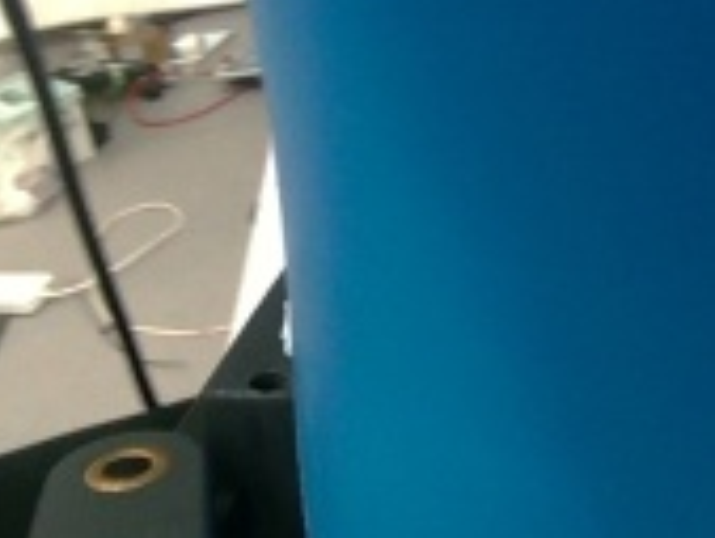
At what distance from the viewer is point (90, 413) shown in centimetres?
149.0

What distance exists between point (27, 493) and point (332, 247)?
18.30 inches

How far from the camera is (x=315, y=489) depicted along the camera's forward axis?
7.2cm

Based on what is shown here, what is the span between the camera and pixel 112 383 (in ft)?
5.040

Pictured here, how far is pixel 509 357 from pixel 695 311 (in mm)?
11

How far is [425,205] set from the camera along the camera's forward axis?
0.164 feet

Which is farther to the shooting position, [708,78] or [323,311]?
[323,311]

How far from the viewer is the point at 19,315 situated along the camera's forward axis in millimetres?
1770

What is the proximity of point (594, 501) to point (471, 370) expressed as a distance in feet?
0.035

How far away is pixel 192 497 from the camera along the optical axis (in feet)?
0.245

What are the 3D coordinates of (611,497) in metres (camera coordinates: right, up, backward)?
(0.015, -0.013, -0.052)

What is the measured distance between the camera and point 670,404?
4.8 centimetres

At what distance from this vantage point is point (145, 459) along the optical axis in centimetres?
8.0

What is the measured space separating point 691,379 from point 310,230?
2.5cm

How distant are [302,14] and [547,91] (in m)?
0.015

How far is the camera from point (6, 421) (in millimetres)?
1517

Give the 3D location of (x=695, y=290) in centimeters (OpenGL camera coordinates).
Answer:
(1.7, -0.1, -4.5)

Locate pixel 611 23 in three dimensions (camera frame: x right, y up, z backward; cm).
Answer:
(1.1, 1.1, -4.0)
